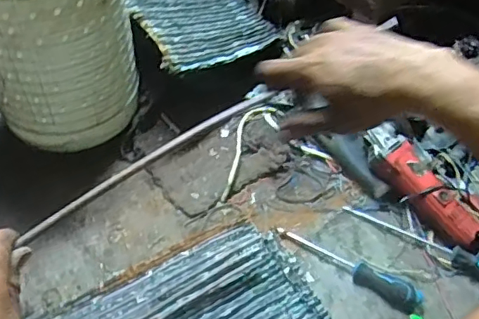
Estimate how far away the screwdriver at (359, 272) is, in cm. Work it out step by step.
Edge pixels: (279, 228), (422, 308)
True span across the line of sight ≈ 26.7 cm
Span in the image = √((422 − 279)² + (308 − 228)²) = 164 px
Focal length ≈ 550 px
Distance = focal length × true span / span in the image = 550 × 26.7 / 164 = 89.5 cm
